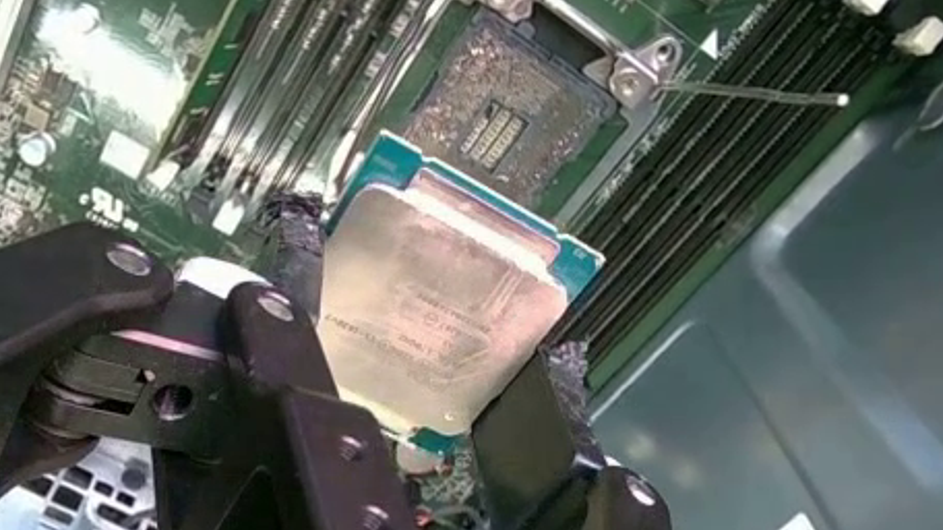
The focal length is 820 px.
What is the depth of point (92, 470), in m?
0.35
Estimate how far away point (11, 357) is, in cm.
8.1
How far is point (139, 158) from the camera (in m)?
0.26
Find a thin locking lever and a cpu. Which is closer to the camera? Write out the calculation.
Thin locking lever: pixel (759, 94), depth ≈ 23.8 cm
Cpu: pixel (447, 284), depth ≈ 14.1 cm
Depths: 14.1 < 23.8
Closer: cpu
